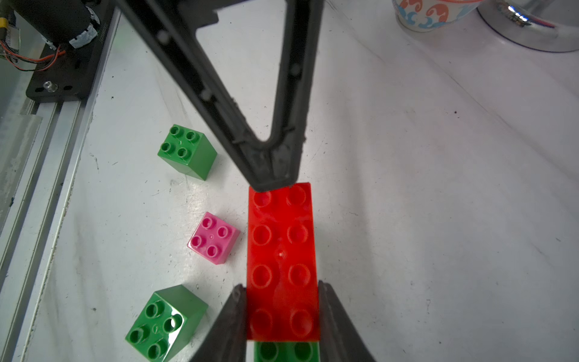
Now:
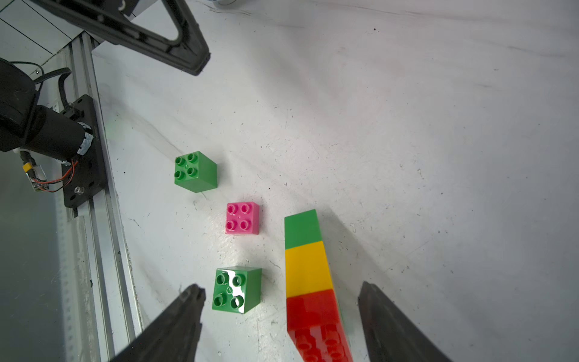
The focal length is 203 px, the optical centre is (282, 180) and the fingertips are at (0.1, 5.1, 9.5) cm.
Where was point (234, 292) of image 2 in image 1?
[161, 335]
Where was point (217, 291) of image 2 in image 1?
[140, 321]
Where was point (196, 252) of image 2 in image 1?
[146, 240]
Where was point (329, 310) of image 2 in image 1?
out of view
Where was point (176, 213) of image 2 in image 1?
[146, 181]
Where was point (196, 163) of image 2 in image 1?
[194, 144]
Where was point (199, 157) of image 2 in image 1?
[201, 139]
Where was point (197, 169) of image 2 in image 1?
[192, 154]
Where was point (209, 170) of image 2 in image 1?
[204, 160]
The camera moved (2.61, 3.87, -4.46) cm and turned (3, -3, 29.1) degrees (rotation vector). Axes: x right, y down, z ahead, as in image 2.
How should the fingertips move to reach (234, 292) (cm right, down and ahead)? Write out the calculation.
Match in image 1: (161, 335)
Lens distortion: small
With the camera's turn undone = (161, 335) rotated by (-3, 3, -29.1) degrees = (264, 388)
Parallax in y = 388 − 292 = 96 px
Pixels from centre = 388 − 180 = 208 px
Depth = (focal length × move down − pixels from centre × move ahead) / parallax = (203 × 3.87 − 208 × (-4.46)) / 96 = (785.61 − (-927.68)) / 96 = 1713.29 / 96 = 17.8 cm
Right of the camera ≈ -4.2 cm
Down from the camera ≈ 9.2 cm
From the fingertips = (right, down, depth) − fingertips = (-4.2, 9.2, 17.8) − (0.1, 5.1, 9.5) = (-4.3, 4.1, 8.3) cm
Would closing now pinch that exact spot? no
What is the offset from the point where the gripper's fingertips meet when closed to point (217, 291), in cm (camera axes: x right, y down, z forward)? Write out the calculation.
Match in image 1: (140, 321)
Lens distortion: small
With the camera's turn undone = (140, 321) rotated by (-3, 3, -29.1) degrees = (238, 384)
Parallax in y = 384 − 291 = 93 px
Pixels from centre = 384 − 180 = 204 px
Depth = (focal length × move down − pixels from centre × move ahead) / parallax = (203 × 3.87 − 204 × (-4.46)) / 93 = (785.61 − (-909.84)) / 93 = 1695.45 / 93 = 18.2 cm
Right of the camera ≈ -5.9 cm
Down from the camera ≈ 9.2 cm
From the fingertips = (right, down, depth) − fingertips = (-5.9, 9.2, 18.2) − (0.1, 5.1, 9.5) = (-6.0, 4.1, 8.7) cm
Would closing now pinch that exact spot? no
